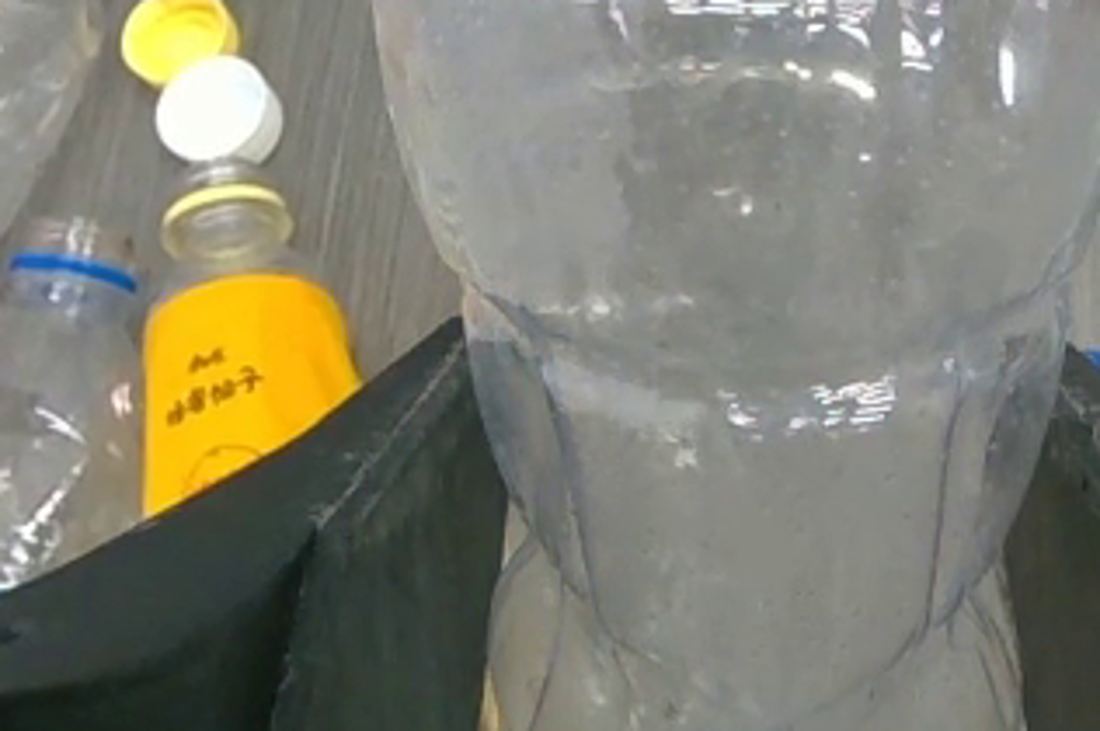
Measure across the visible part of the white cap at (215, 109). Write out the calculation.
Actual size ≈ 3.4 cm
Edge pixels: (158, 109), (280, 109)
Size in pixels = 280 − 158 = 122 px
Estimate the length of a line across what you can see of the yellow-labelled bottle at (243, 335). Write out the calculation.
Actual size ≈ 4.4 cm
Edge pixels: (148, 339), (346, 331)
Size in pixels = √((346 − 148)² + (339 − 331)²) = 198 px
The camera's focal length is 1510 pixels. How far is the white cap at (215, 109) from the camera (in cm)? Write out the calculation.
Depth = focal length × actual size ÷ size in pixels = 1510 × 3.4 ÷ 122 = 42.1 cm
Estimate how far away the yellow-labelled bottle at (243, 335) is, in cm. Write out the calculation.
Depth = focal length × actual size ÷ size in pixels = 1510 × 4.4 ÷ 198 = 33.6 cm
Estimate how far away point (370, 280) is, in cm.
39.6
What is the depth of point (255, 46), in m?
0.428
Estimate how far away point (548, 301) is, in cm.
9.8
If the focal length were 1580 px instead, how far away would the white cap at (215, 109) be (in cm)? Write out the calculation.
Depth = focal length × actual size ÷ size in pixels = 1580 × 3.4 ÷ 122 = 44.0 cm
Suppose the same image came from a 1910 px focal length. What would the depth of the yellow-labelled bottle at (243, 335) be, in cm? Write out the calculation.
Depth = focal length × actual size ÷ size in pixels = 1910 × 4.4 ÷ 198 = 42.4 cm
